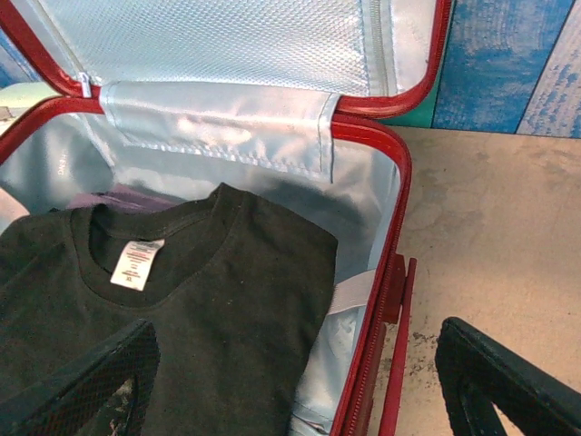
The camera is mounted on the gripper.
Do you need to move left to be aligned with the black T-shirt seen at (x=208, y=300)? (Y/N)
Y

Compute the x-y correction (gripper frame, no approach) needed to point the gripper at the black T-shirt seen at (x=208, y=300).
2.5 inches to the left, 4.1 inches down

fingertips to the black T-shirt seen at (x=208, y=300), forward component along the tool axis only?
5.2 inches

